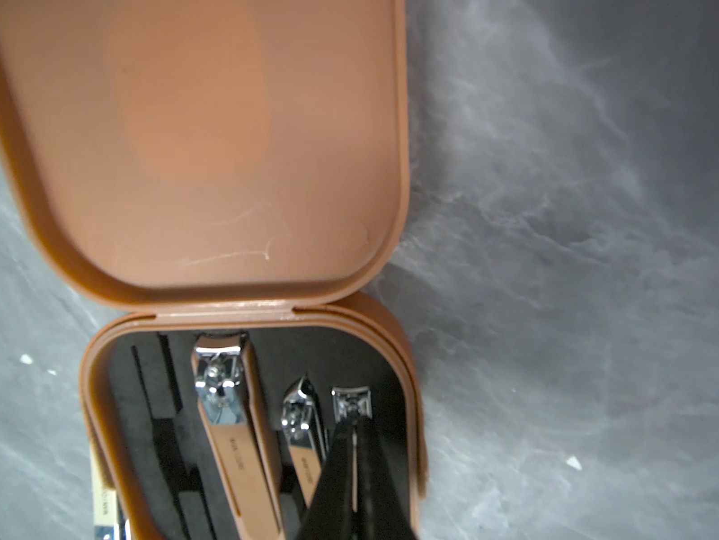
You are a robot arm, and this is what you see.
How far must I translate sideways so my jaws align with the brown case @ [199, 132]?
left: 4 cm
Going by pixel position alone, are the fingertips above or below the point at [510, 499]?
above
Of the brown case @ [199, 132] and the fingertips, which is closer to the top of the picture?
the brown case @ [199, 132]
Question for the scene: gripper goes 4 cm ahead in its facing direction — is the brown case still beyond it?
no
